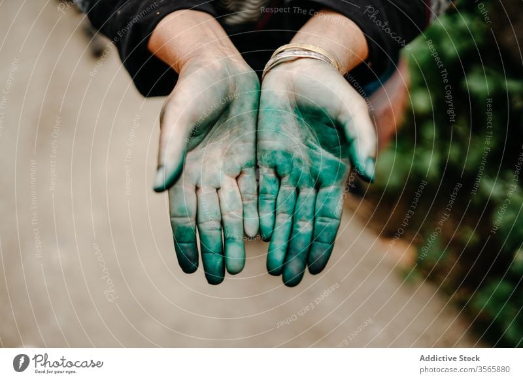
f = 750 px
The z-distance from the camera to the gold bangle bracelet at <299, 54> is 23.8 inches.
